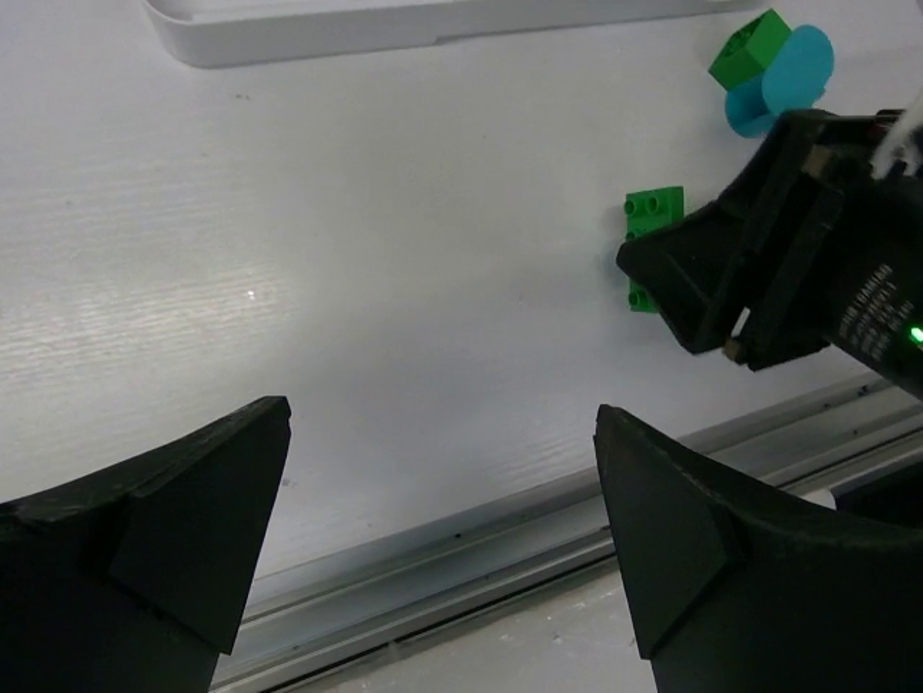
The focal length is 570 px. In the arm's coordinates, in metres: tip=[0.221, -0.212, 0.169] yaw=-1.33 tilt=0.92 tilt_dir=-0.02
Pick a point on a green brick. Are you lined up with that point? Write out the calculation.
Green brick: at (752, 49)
Going straight down, the gripper lands at: (357, 380)
Offset right in the picture ~ 0.219 m
Offset up in the picture ~ 0.192 m
Picture right, in the arm's axes = (cos(yaw), sin(yaw)) = (cos(-1.33), sin(-1.33)) = (0.238, -0.971)
Picture up, in the arm's axes = (-sin(yaw), cos(yaw)) = (0.971, 0.238)
Move = offset right * picture right + offset up * picture up = 0.219 * (0.238, -0.971) + 0.192 * (0.971, 0.238) = (0.239, -0.167) m
Target = tip + move = (0.221, -0.212) + (0.239, -0.167) = (0.460, -0.379) m
Distance to move = sqrt(0.239**2 + (-0.167)**2) = 0.292 m
Lined up (within 0.02 m)? 0.292 >= 0.02, so no
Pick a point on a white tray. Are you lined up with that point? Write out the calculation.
White tray: at (206, 32)
Going straight down, the gripper lands at: (357, 380)
Offset right in the picture ~ -0.071 m
Offset up in the picture ~ 0.154 m
Picture right, in the arm's axes = (cos(yaw), sin(yaw)) = (cos(-1.33), sin(-1.33)) = (0.238, -0.971)
Picture up, in the arm's axes = (-sin(yaw), cos(yaw)) = (0.971, 0.238)
Move = offset right * picture right + offset up * picture up = -0.071 * (0.238, -0.971) + 0.154 * (0.971, 0.238) = (0.133, 0.106) m
Target = tip + move = (0.221, -0.212) + (0.133, 0.106) = (0.354, -0.106) m
Distance to move = sqrt(0.133**2 + 0.106**2) = 0.170 m
Lined up (within 0.02 m)? 0.170 >= 0.02, so no
